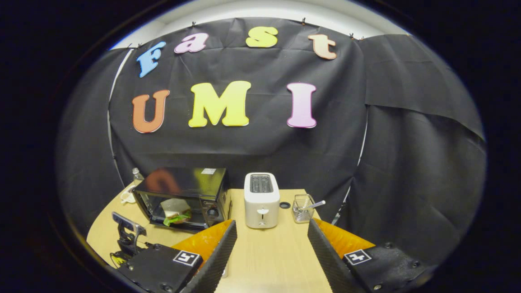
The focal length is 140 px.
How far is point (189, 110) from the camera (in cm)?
65.4
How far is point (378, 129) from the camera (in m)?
0.619
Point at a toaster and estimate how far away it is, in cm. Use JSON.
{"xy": [262, 190], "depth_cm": 48.7}
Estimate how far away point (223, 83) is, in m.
0.634
